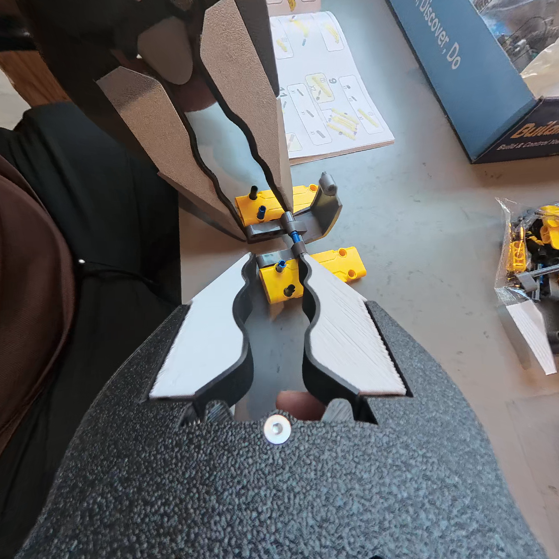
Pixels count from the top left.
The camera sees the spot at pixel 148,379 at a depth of 66 mm.
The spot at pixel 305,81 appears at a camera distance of 222 mm.
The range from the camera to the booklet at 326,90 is 222 mm.
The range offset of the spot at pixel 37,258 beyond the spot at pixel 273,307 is 49 mm.
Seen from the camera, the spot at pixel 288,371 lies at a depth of 145 mm.
